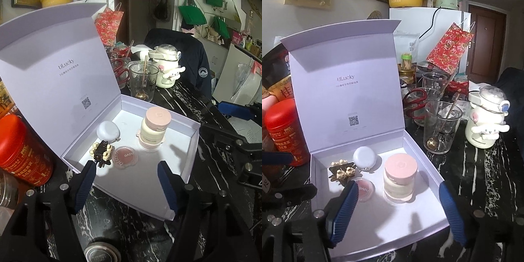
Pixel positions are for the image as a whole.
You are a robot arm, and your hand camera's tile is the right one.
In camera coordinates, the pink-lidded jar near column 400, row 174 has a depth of 8.7 inches.
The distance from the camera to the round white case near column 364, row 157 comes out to 12.3 inches.
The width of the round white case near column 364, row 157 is 2.0 inches.
